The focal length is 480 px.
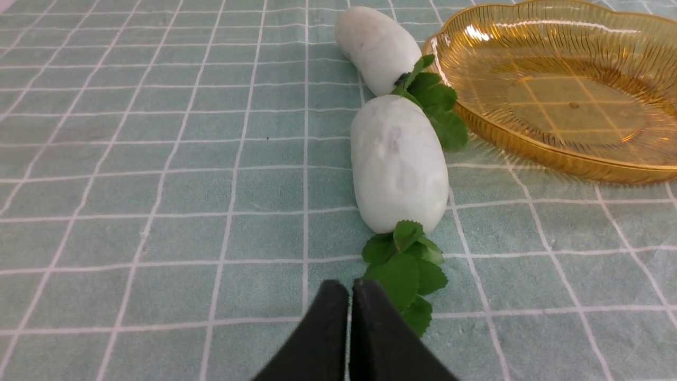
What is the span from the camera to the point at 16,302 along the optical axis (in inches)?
9.80

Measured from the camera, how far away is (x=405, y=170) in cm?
25.8

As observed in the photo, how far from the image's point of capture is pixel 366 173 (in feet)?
0.882

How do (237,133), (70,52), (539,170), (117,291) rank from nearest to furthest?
(117,291) → (539,170) → (237,133) → (70,52)

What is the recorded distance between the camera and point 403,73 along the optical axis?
353mm

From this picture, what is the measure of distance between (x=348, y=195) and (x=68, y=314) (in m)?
0.169

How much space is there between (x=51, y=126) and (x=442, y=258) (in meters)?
0.303

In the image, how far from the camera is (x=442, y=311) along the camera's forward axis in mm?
249

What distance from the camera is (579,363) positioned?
230 mm

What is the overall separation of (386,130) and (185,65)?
23.7cm

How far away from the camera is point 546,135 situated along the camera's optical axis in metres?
0.359

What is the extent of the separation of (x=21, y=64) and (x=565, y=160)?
0.452 meters

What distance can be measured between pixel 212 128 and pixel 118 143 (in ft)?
0.219

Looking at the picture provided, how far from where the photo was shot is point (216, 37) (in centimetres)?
47.0

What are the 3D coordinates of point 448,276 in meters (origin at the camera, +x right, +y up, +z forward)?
(0.060, -0.044, 0.265)

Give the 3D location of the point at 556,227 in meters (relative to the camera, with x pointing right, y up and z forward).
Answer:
(0.131, -0.019, 0.292)

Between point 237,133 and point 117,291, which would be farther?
point 237,133

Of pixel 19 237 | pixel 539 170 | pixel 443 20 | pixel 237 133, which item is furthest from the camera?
pixel 443 20

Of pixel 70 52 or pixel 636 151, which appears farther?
pixel 70 52

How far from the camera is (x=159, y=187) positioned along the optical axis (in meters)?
0.313

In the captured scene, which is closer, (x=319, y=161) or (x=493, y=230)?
(x=493, y=230)

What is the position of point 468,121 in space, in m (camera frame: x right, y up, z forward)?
(0.087, 0.051, 0.326)

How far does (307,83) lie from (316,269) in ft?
0.661
